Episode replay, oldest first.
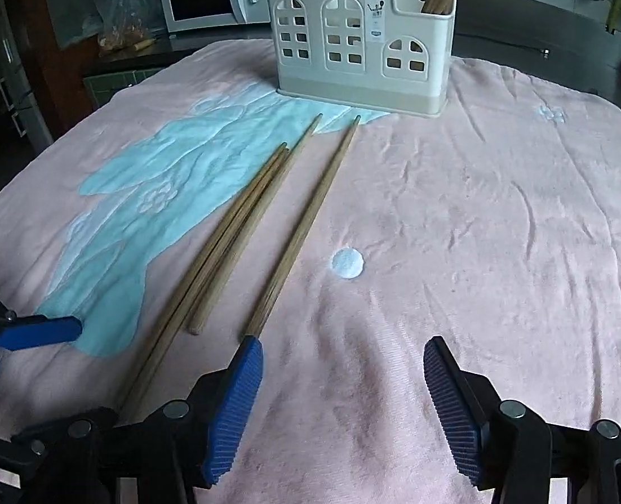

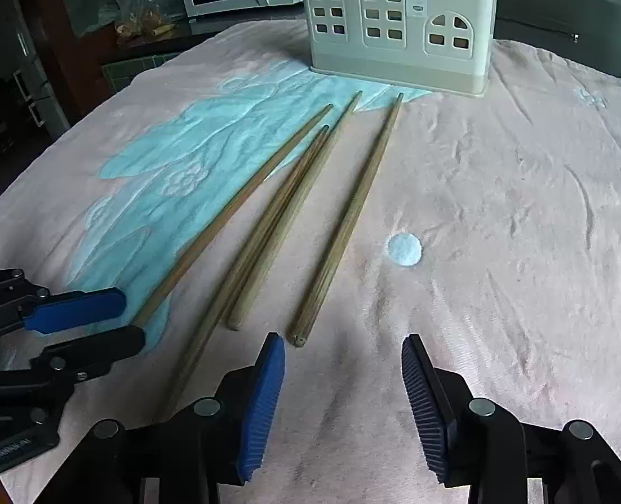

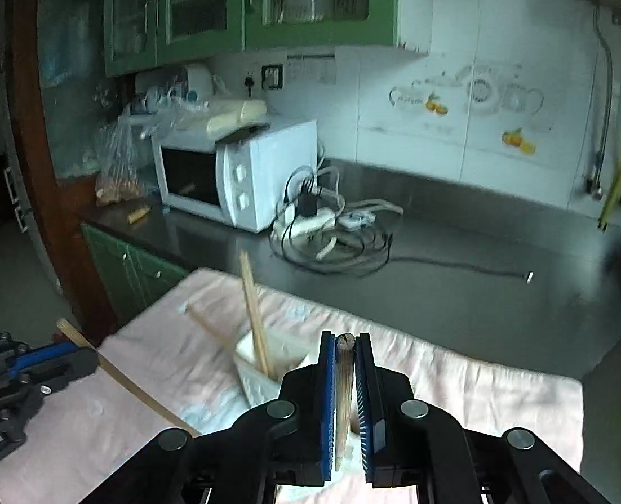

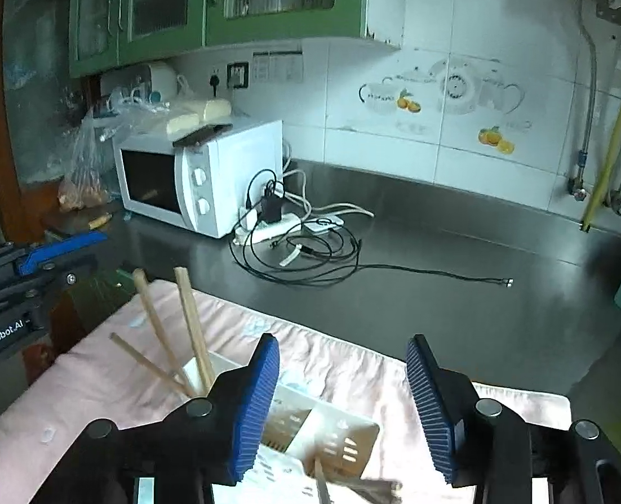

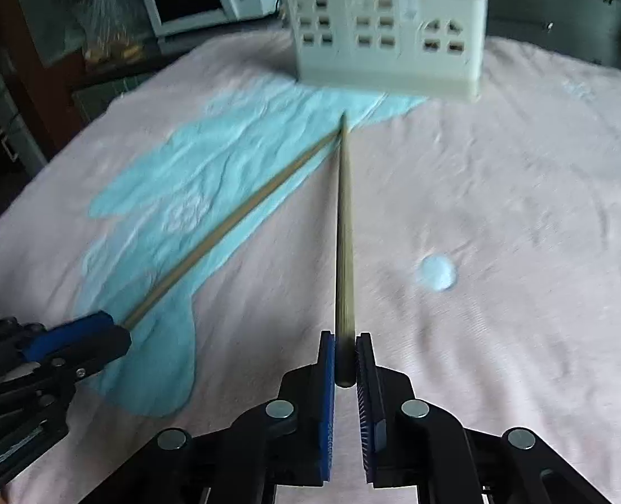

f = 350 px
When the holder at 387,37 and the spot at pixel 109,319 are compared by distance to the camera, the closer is the spot at pixel 109,319.
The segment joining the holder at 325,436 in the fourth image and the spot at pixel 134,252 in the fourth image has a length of 0.723 m.
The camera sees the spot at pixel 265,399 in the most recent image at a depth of 0.143 m.
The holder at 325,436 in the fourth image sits 0.291 m from the camera.
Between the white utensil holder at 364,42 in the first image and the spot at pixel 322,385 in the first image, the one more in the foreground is the spot at pixel 322,385 in the first image.
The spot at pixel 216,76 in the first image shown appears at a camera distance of 0.461 m.
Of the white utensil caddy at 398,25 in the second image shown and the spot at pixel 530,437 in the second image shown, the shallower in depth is the spot at pixel 530,437 in the second image shown.
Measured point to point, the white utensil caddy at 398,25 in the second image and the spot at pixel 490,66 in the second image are 0.149 m apart.
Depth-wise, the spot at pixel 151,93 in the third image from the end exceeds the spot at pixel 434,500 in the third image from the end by 1.063 m.
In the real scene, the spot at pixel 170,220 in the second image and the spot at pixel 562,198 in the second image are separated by 0.265 m, point to point.
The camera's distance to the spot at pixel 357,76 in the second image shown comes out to 0.322 m.
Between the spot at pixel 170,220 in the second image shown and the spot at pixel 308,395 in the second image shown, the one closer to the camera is the spot at pixel 308,395 in the second image shown.
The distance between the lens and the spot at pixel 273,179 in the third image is 0.880 m.
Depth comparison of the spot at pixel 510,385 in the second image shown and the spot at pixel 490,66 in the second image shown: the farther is the spot at pixel 490,66 in the second image shown.
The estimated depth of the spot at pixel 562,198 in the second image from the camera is 0.183 m.
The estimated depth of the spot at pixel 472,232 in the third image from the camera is 0.906 m.
